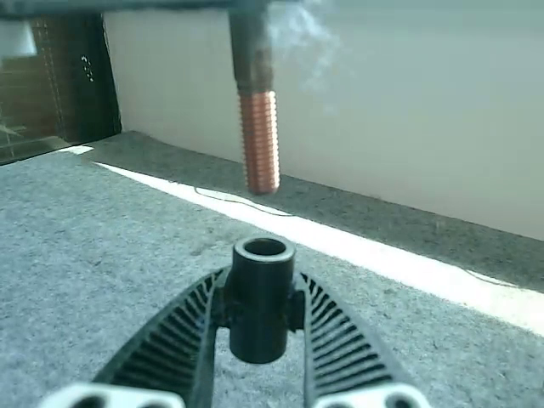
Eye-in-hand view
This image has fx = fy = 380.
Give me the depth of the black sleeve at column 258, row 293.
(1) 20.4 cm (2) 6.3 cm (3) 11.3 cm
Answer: 3
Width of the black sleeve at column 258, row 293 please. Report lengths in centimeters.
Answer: 2.0 cm
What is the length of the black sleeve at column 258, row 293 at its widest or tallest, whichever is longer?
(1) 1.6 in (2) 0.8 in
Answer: 1
